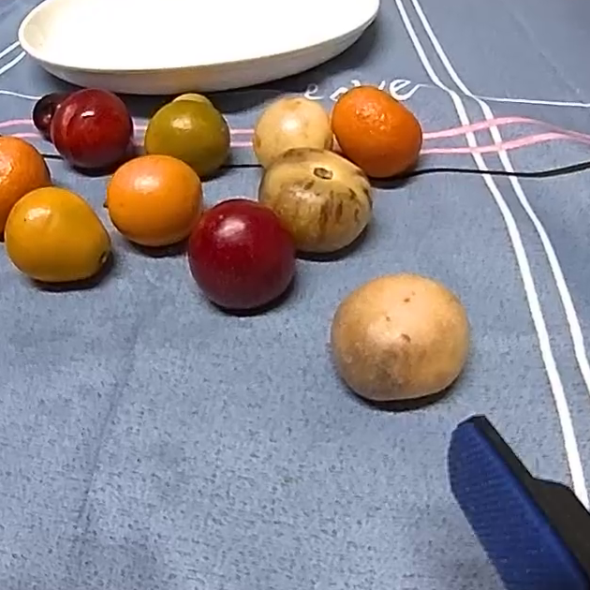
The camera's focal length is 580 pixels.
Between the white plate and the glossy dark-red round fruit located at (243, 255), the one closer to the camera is the glossy dark-red round fruit.
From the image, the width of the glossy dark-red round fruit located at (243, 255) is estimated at 0.036 m.
